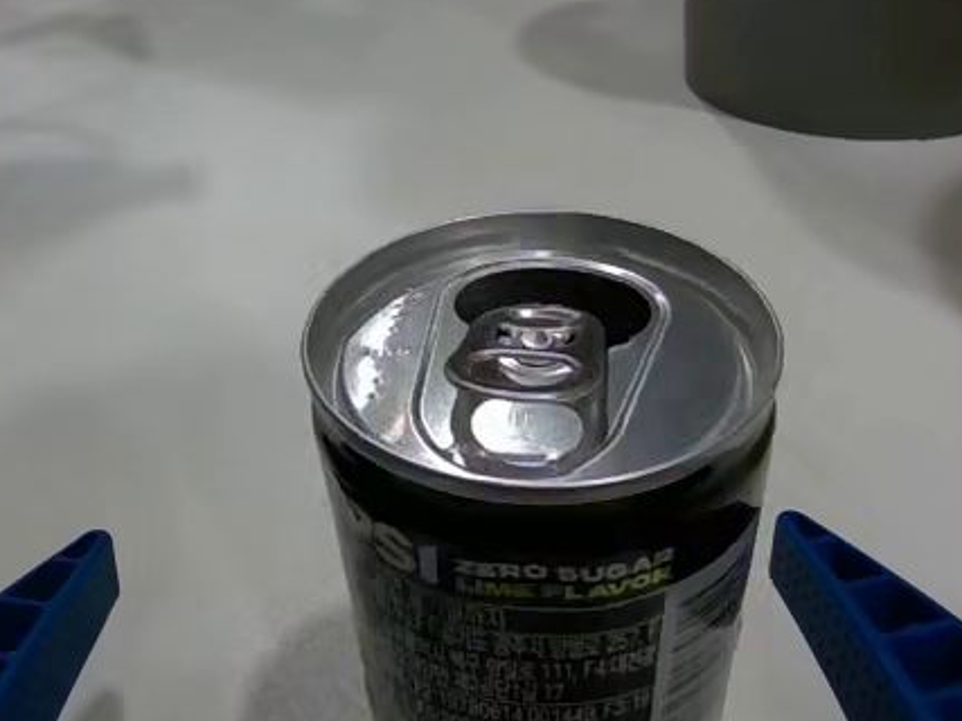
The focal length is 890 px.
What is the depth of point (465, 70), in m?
0.48
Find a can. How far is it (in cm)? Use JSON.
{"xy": [548, 499], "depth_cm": 7.7}
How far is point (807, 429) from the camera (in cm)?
22.7
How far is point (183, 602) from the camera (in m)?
0.19
